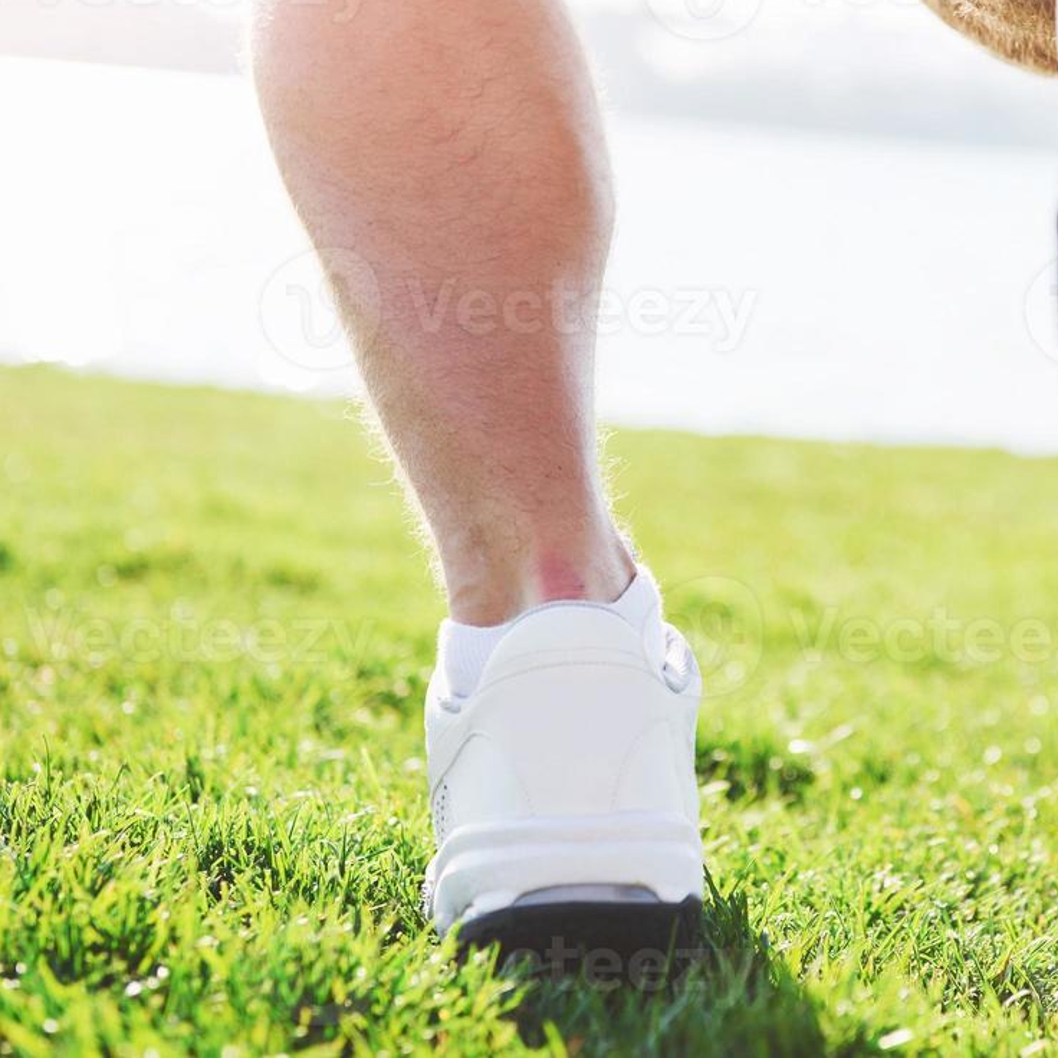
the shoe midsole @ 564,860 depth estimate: 65.2 cm
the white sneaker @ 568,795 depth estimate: 66.0 cm
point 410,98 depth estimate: 68.7 cm
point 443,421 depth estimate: 68.2 cm
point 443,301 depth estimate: 68.2 cm
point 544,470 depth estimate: 68.5 cm
